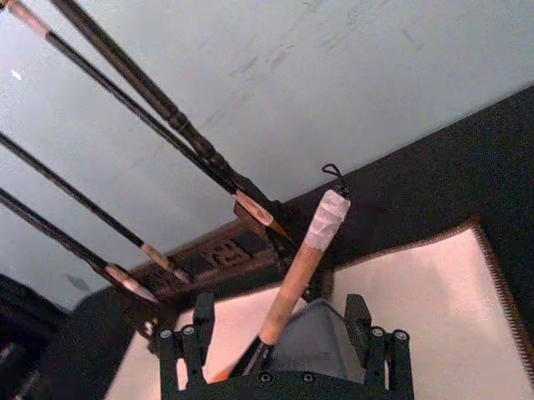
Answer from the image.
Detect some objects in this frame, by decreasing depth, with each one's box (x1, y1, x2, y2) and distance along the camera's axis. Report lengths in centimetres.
- white felt mat: [105, 288, 278, 400]; 36.9 cm
- white felt mat: [332, 228, 534, 400]; 23.4 cm
- grey plastic container: [266, 299, 365, 383]; 22.5 cm
- wooden handle brush: [224, 187, 350, 377]; 16.6 cm

